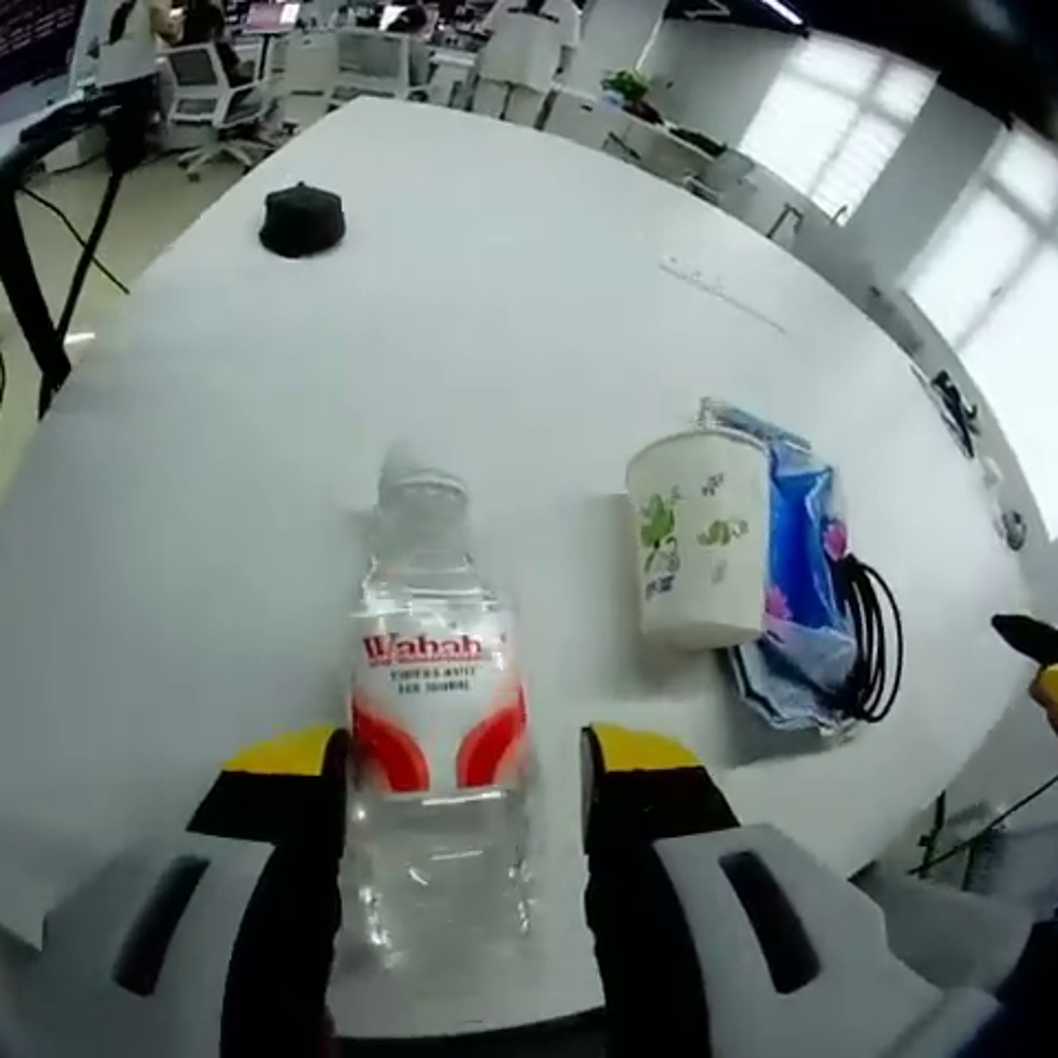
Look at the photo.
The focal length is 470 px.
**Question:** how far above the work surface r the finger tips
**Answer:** 43 mm

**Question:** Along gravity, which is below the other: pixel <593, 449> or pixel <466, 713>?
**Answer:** pixel <593, 449>

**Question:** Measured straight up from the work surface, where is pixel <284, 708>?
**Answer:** 0 mm

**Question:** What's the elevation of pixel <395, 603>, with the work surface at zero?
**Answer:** 56 mm

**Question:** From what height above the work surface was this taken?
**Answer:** 173 mm

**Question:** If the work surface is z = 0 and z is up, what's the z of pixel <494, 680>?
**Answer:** 60 mm

